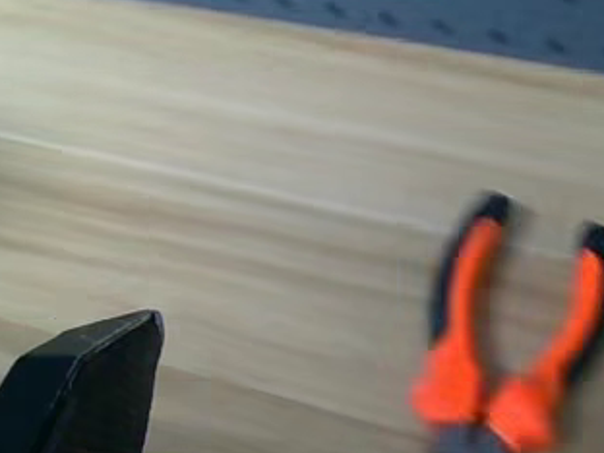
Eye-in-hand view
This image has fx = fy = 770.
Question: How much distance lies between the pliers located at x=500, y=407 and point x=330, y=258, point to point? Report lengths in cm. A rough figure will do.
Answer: About 8 cm.

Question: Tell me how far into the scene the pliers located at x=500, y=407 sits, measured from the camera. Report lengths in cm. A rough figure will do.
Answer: About 23 cm.

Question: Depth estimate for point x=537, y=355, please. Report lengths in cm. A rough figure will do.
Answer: About 24 cm.

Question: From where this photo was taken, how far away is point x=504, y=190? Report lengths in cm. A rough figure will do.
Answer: About 28 cm.

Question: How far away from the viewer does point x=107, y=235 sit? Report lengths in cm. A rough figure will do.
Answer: About 29 cm.

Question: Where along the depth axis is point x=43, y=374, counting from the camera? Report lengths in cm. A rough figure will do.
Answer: About 7 cm.

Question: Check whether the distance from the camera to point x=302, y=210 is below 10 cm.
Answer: Nope.

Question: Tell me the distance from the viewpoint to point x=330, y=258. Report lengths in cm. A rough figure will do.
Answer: About 27 cm.

